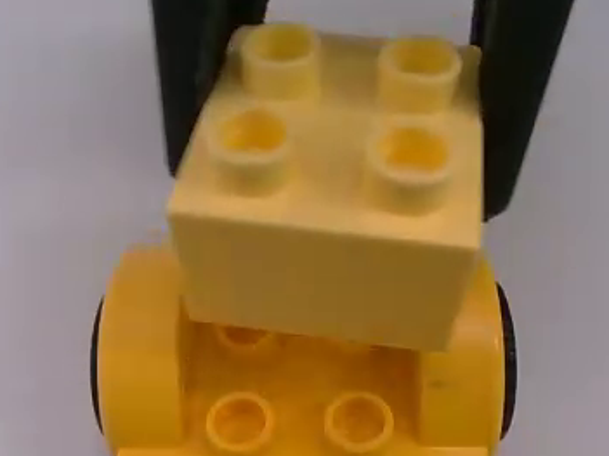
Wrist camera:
Determine whether the pale yellow block is narrower than 2 centimeters. Reply YES or NO. Answer: NO
i need the depth for the pale yellow block
Answer in cm. Reply in plain English. Answer: It's about 7.3 centimeters away.
